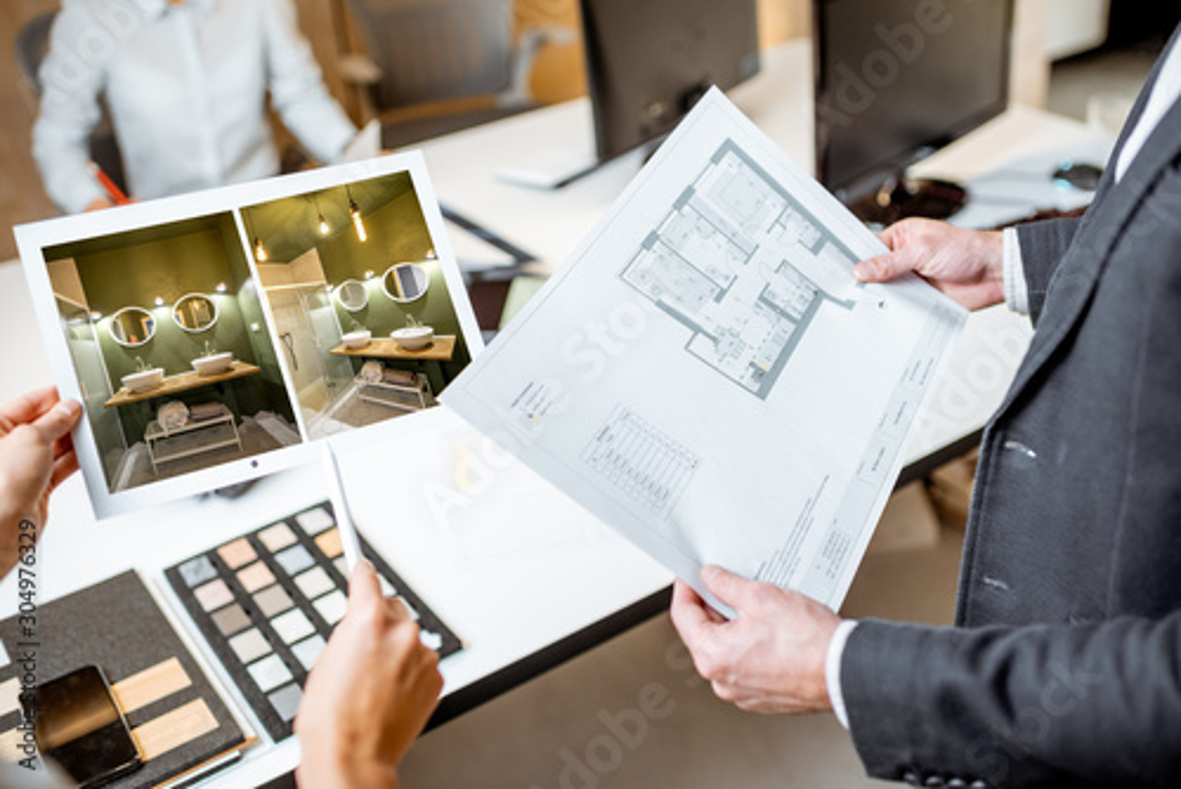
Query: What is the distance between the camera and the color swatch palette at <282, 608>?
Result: About 136 centimetres.
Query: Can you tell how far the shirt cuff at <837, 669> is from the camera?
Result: About 108 centimetres.
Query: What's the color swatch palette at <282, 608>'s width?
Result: About 18 centimetres.
